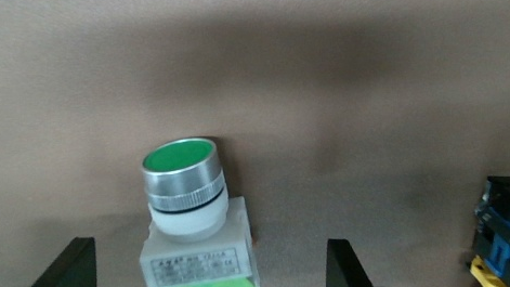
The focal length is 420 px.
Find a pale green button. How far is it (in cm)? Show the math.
Pixel: (183, 201)
Endpoints: (145, 184), (222, 167)
Size in the image = sqrt((222 - 145)**2 + (184 - 167)**2) = 79 px
Real size ~ 2.7 cm
Depth = focal length * real size / size in the image = 420 * 2.7 / 79 = 14.4 cm
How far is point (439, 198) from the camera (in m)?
0.168
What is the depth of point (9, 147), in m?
0.157
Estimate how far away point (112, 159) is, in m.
0.160
